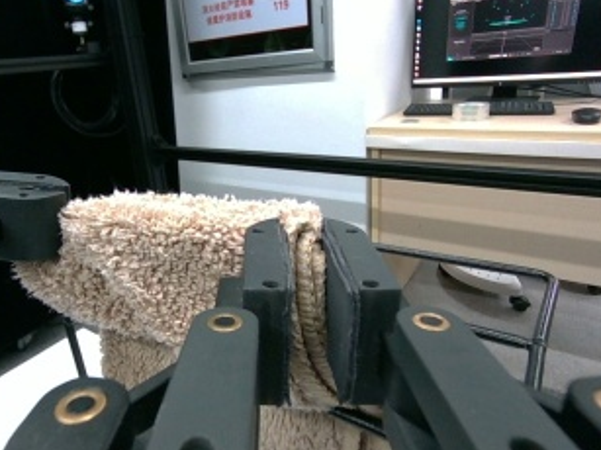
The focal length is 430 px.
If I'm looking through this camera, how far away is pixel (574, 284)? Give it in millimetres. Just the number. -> 1818
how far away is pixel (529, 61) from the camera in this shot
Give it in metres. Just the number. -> 1.446
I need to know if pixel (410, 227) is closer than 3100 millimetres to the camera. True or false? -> True
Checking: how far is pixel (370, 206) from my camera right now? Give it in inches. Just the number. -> 56.6
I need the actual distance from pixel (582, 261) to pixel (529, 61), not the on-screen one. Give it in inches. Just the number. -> 26.4
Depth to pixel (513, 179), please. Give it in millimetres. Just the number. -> 899
